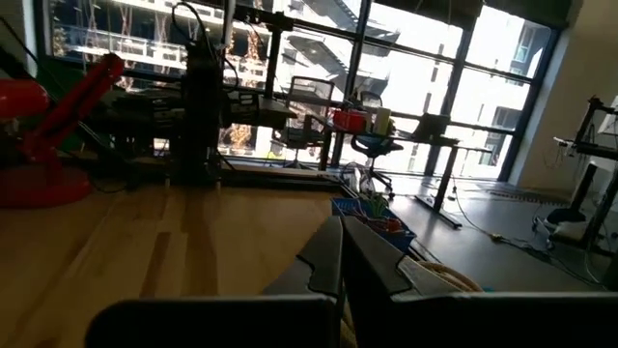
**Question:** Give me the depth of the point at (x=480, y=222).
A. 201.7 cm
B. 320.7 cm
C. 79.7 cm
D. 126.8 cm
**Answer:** B

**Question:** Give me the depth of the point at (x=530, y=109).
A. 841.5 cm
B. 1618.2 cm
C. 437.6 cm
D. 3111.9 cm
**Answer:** C

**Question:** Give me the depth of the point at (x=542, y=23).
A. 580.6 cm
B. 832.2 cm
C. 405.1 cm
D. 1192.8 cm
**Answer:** C

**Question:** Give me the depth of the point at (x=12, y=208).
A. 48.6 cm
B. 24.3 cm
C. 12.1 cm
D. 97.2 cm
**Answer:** A

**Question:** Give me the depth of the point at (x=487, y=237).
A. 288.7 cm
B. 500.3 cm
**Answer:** A

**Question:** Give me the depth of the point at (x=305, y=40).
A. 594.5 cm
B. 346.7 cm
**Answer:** B

